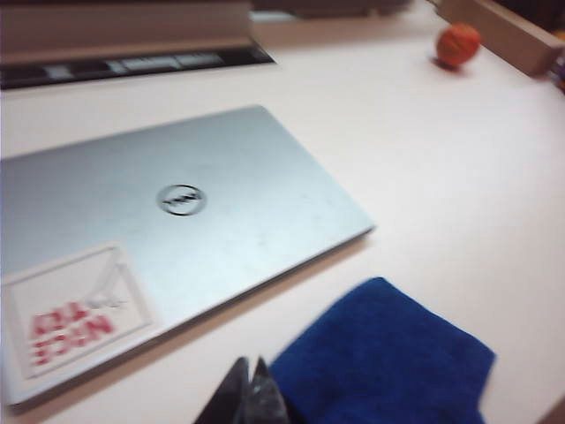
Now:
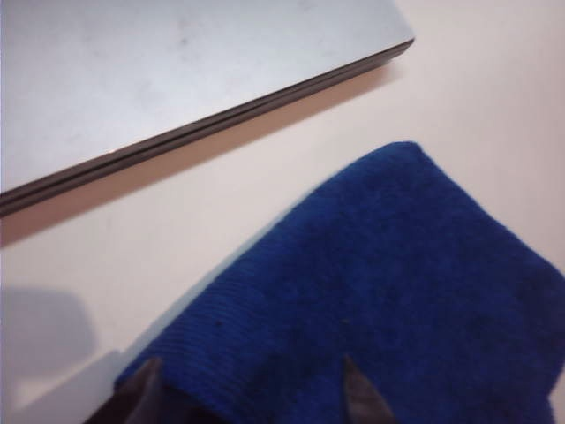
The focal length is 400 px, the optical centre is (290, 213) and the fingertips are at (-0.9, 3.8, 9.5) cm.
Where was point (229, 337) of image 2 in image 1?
[293, 368]
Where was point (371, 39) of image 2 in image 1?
[350, 228]
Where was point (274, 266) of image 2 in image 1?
[312, 341]
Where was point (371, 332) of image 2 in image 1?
[367, 377]
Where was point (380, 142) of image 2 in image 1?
[364, 278]
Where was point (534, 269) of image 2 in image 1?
[460, 338]
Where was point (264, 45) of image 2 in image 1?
[299, 239]
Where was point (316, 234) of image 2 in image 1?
[333, 326]
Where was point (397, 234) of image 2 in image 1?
[377, 325]
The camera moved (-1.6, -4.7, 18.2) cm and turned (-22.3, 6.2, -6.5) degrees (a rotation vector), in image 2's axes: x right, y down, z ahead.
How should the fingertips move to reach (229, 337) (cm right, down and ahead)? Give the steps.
In image 1: (293, 368)
Lens distortion: small
With the camera's turn undone = (293, 368) rotated by (22.3, -6.2, 6.5) degrees = (242, 203)
Disparity in y = 203 - 337 = -134 px
Pixels from centre = 203 - 213 = -10 px
Depth = (focal length * move down - pixels from centre * move ahead) / disparity = (400 * (-4.7) - (-10) * 18.2) / (-134) = (-1880 - (-182)) / (-134) = -1698 / (-134) = 12.7 cm
Right of the camera = (x - centre x) * depth / focal length = (229 - 290) * 12.7 / 400 = -1.9 cm
Down from the camera = (y - centre y) * depth / focal length = (337 - 213) * 12.7 / 400 = 3.9 cm
From the fingertips = (right, down, depth) - fingertips = (-1.9, 3.9, 12.7) - (-0.9, 3.8, 9.5) = (-1.0, 0.1, 3.2) cm
Would closing now pinch that exact spot? no
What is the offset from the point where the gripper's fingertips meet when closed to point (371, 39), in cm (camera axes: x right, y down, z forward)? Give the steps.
In image 1: (350, 228)
Lens distortion: small
With the camera's turn undone = (350, 228) rotated by (22.3, -6.2, 6.5) degrees = (315, 72)
Disparity in x = 315 - 371 = -56 px
Pixels from centre = 315 - 290 = 25 px
Depth = (focal length * move right - pixels from centre * move ahead) / disparity = (400 * (-1.6) - 25 * 18.2) / (-56) = (-640 - 455) / (-56) = -1095 / (-56) = 19.6 cm
Right of the camera = (x - centre x) * depth / focal length = (371 - 290) * 19.6 / 400 = 4.0 cm
Down from the camera = (y - centre y) * depth / focal length = (39 - 213) * 19.6 / 400 = -8.5 cm
From the fingertips = (right, down, depth) - fingertips = (4.0, -8.5, 19.6) - (-0.9, 3.8, 9.5) = (4.9, -12.3, 10.1) cm
Would closing now pinch that exact spot? no
